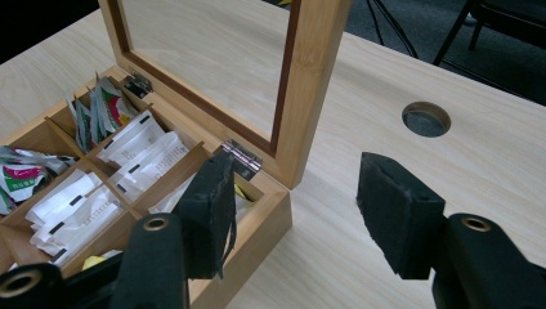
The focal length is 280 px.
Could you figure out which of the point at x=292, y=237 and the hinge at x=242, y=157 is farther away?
point at x=292, y=237
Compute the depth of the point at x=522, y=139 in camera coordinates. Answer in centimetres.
28.0
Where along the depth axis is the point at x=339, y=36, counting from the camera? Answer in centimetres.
12.7
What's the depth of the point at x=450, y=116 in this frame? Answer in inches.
11.9
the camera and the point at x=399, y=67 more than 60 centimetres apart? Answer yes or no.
no
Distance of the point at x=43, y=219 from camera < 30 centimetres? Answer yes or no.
yes
